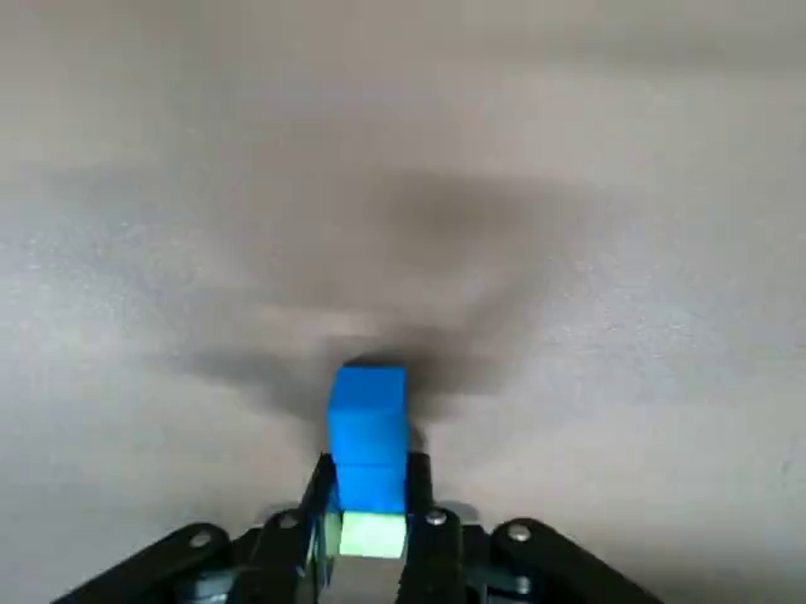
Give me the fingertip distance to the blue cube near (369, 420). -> around 0.045m
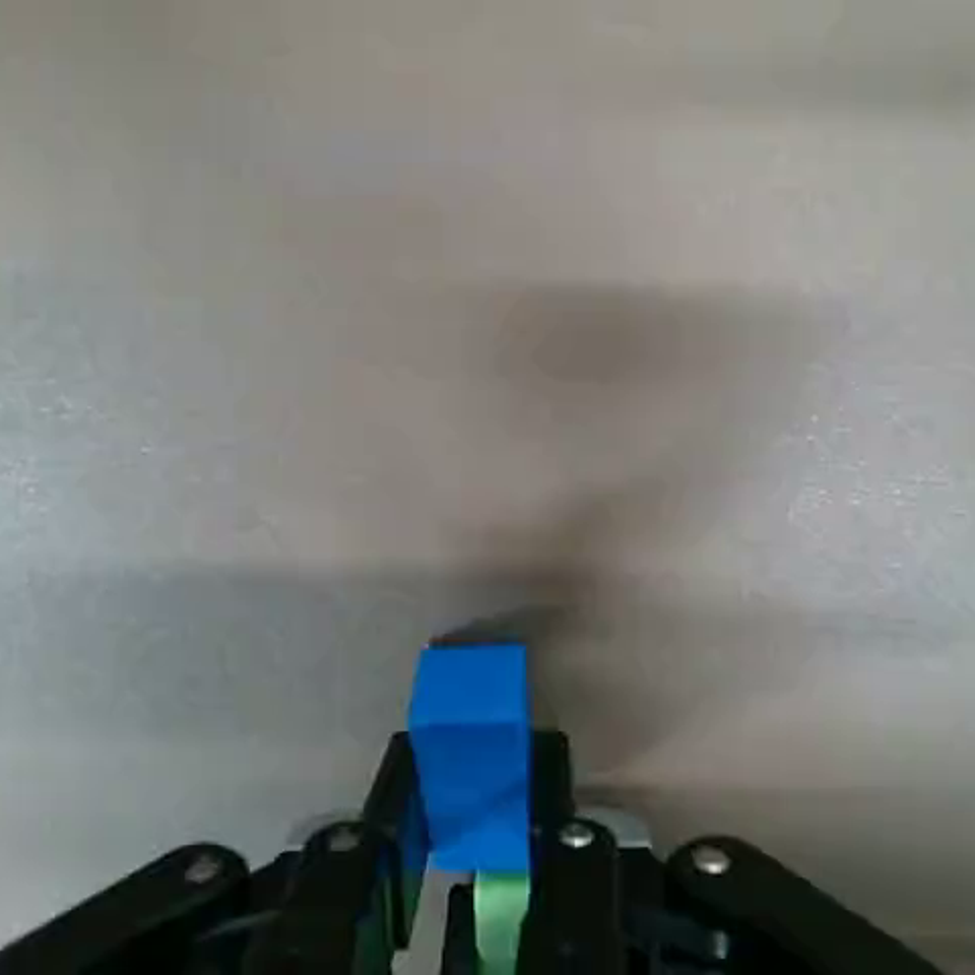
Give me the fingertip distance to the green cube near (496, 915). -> around 0.027m
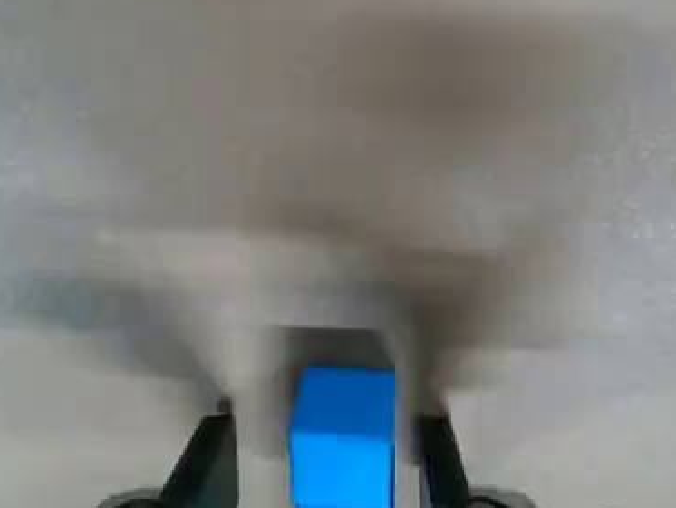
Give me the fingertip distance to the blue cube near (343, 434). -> around 0.031m
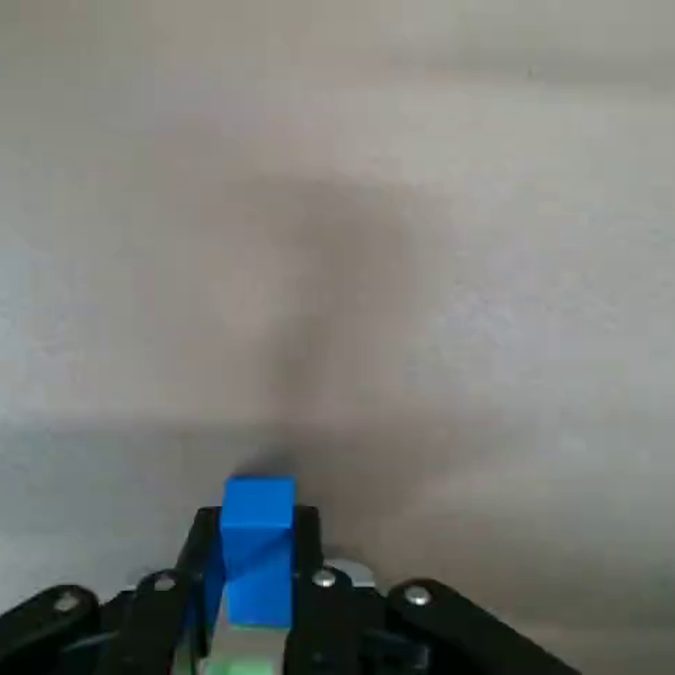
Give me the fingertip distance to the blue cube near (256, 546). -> around 0.017m
